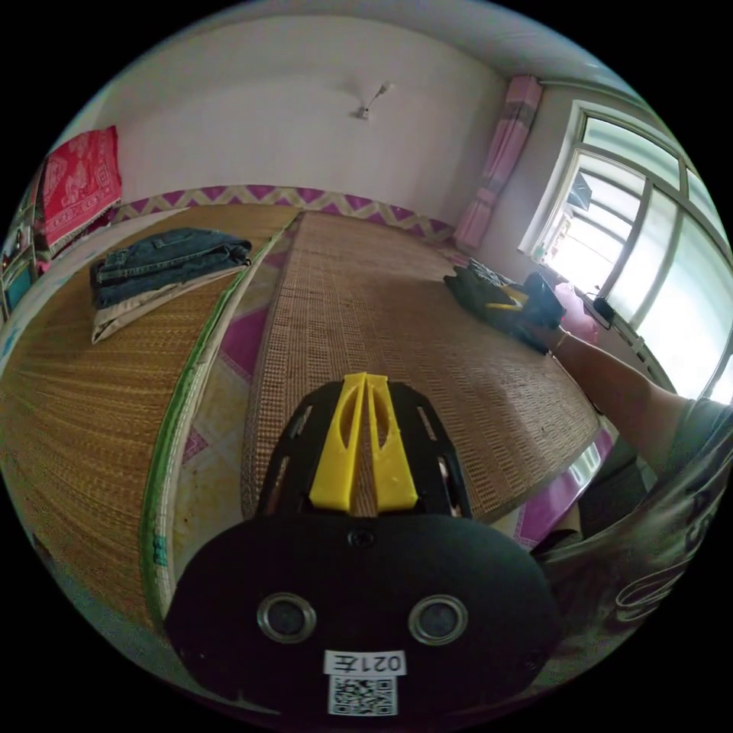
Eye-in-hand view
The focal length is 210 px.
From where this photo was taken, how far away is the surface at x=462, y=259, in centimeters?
165.7 centimeters
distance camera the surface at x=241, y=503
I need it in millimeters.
201 millimeters
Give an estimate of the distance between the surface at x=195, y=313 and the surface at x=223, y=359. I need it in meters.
0.145 meters
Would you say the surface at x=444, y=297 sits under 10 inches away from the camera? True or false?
False
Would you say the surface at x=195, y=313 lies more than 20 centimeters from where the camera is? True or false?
True
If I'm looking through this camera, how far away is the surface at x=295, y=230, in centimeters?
101.2 centimeters
